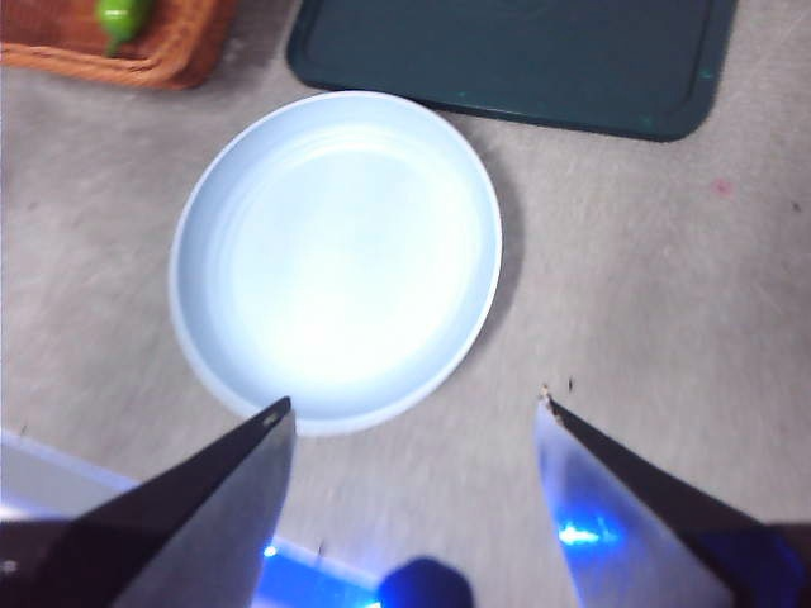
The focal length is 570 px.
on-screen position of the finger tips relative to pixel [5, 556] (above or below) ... Above.
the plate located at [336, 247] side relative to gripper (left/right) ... Left.
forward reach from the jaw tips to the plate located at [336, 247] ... 23.6 centimeters.
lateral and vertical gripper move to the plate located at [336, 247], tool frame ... 4.9 centimeters left, 2.4 centimeters down.
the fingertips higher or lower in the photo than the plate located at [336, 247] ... Lower.
